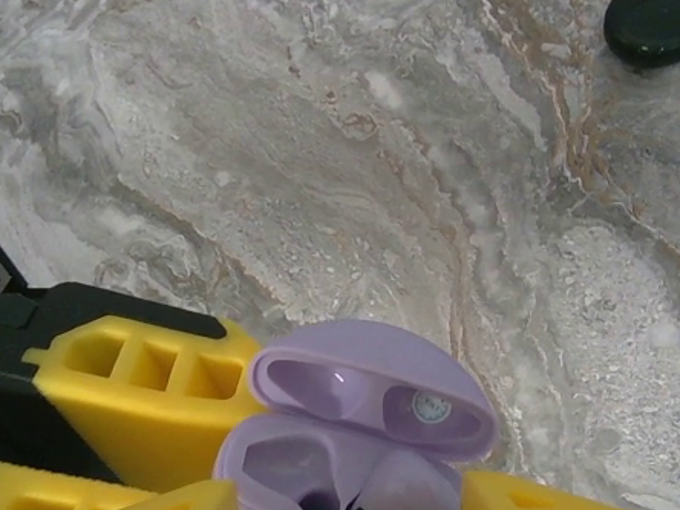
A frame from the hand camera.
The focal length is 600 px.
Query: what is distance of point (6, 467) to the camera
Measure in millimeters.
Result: 101 mm
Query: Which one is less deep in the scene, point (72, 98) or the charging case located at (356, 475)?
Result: the charging case located at (356, 475)
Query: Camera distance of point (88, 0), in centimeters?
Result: 47.6 cm
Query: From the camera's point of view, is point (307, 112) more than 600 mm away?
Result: no
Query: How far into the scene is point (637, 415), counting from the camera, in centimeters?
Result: 26.4 cm
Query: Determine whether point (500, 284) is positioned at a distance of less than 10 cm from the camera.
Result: no
